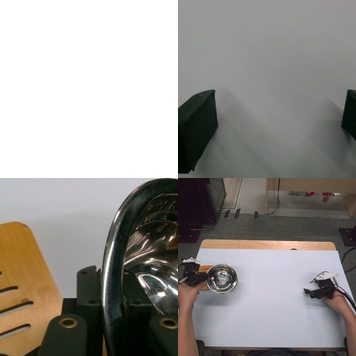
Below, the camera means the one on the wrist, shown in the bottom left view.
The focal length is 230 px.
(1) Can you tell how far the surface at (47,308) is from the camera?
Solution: 17.2 cm
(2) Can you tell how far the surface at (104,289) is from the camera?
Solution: 8.1 cm
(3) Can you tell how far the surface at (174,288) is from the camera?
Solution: 17.1 cm
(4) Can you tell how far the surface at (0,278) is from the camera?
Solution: 17.1 cm
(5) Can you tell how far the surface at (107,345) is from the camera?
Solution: 7.6 cm
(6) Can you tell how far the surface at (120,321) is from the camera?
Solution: 7.9 cm
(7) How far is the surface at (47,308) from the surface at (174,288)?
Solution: 9.4 cm
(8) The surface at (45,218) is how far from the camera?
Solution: 21.6 cm
